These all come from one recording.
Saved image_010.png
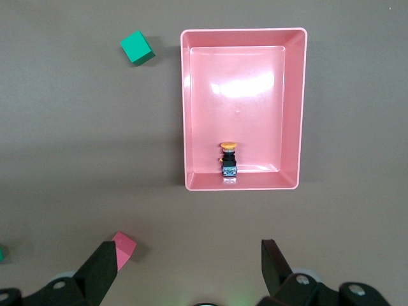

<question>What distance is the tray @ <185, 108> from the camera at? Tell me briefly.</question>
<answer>I'd estimate 506 millimeters.</answer>
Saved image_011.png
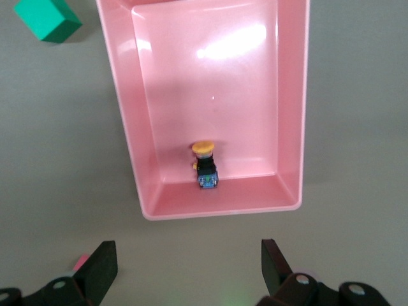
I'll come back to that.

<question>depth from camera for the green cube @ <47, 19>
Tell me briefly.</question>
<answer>Looks like 328 millimeters.</answer>
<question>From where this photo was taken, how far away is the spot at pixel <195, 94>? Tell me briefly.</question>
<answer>Looks like 411 millimeters.</answer>
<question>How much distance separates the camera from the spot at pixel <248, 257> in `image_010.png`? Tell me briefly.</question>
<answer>Its depth is about 670 millimeters.</answer>
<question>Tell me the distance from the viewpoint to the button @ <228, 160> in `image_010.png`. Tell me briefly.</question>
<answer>I'd estimate 585 millimeters.</answer>
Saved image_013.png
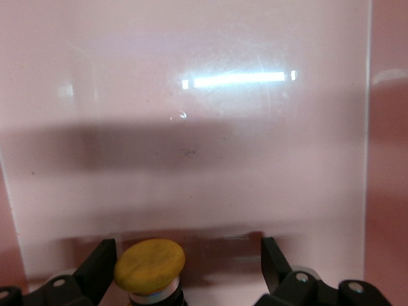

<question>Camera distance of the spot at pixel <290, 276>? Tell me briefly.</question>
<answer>Around 108 millimeters.</answer>
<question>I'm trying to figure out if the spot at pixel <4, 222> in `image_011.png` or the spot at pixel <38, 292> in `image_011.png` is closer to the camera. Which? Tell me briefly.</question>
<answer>The spot at pixel <38, 292> in `image_011.png` sits closer.</answer>
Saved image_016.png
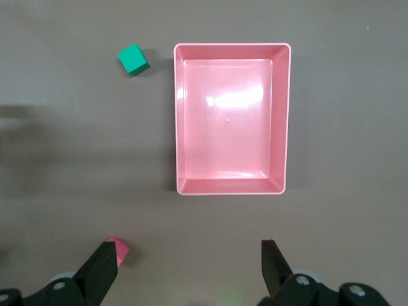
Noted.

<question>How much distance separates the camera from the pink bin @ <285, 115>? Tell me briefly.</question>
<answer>541 millimeters, roughly.</answer>
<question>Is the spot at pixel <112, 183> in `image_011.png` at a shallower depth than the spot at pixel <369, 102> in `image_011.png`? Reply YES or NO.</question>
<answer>NO.</answer>
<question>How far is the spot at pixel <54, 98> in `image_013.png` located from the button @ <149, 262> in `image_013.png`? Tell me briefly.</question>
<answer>approx 107 millimeters</answer>
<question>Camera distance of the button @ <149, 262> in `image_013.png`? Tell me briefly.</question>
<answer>Roughly 133 millimeters from the viewpoint.</answer>
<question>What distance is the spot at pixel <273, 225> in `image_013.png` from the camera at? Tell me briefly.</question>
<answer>The spot at pixel <273, 225> in `image_013.png` sits about 154 millimeters away.</answer>
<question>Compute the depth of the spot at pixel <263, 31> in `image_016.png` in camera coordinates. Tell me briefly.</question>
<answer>Roughly 588 millimeters from the viewpoint.</answer>
